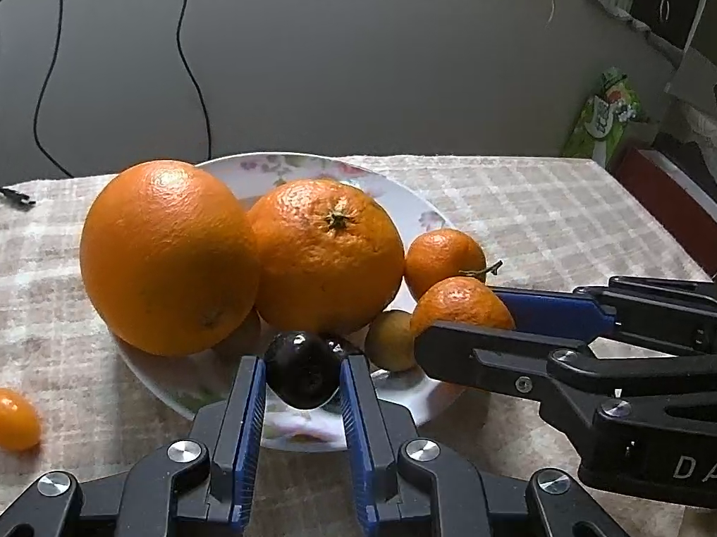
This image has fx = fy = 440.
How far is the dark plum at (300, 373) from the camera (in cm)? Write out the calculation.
True size ≈ 2.2 cm
Edge pixels: (291, 406), (312, 334)
Apparent size = √((312 − 291)² + (406 − 334)²) = 75 px
Distance from the camera = focal length × true size ÷ apparent size = 440 × 2.2 ÷ 75 = 12.9 cm
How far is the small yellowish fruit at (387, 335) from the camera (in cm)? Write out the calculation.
True size ≈ 2.6 cm
Edge pixels: (385, 310), (391, 373)
Apparent size = √((391 − 385)² + (373 − 310)²) = 63 px
Distance from the camera = focal length × true size ÷ apparent size = 440 × 2.6 ÷ 63 = 18.2 cm
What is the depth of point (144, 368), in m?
0.145
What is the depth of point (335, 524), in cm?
14.2
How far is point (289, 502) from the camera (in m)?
0.148
